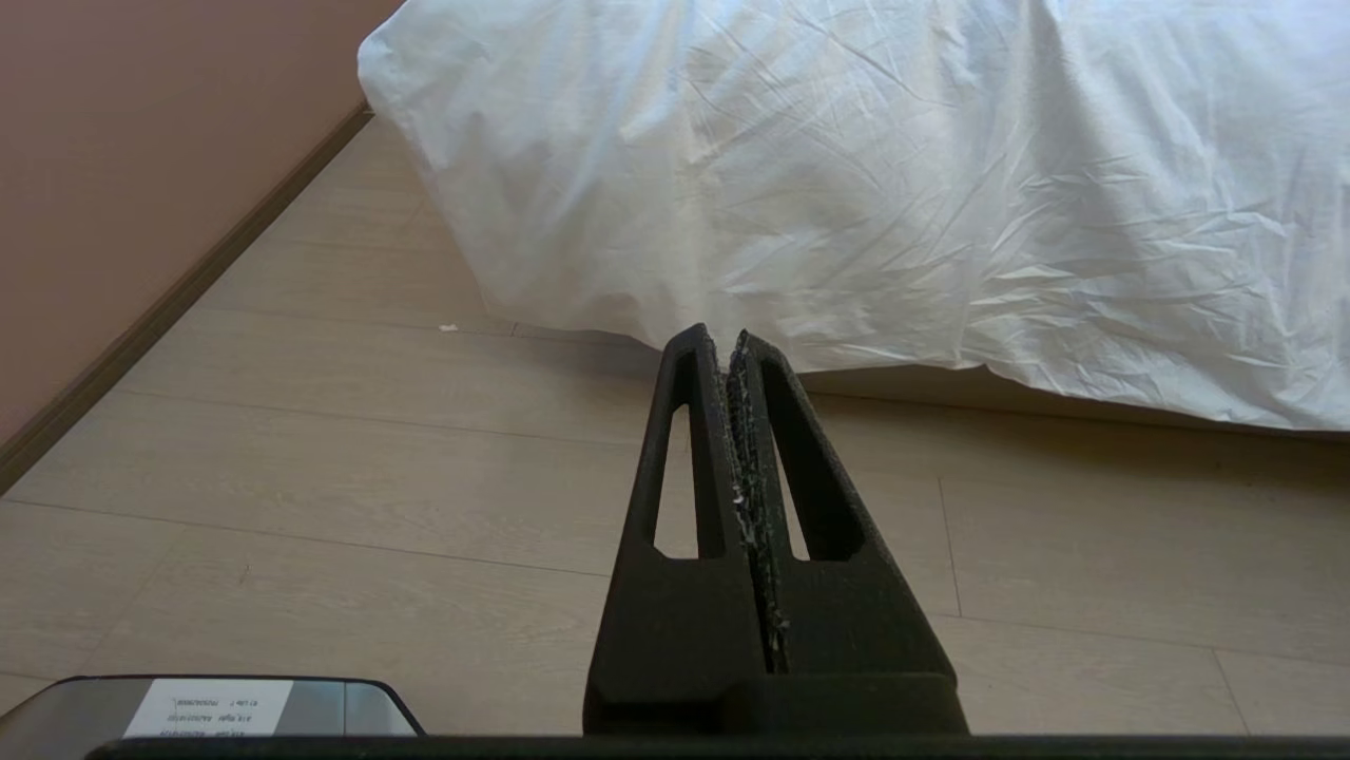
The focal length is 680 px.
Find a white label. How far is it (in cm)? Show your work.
Location: (190, 705)
Edge pixels: (138, 707), (283, 707)
Size in pixels = 283 - 138 = 145 px
True size ≈ 9.8 cm
Depth = focal length × true size / size in pixels = 680 × 9.8 / 145 = 46.0 cm
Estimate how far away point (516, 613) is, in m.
0.769
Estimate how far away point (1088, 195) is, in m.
0.601
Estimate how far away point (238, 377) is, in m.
1.034
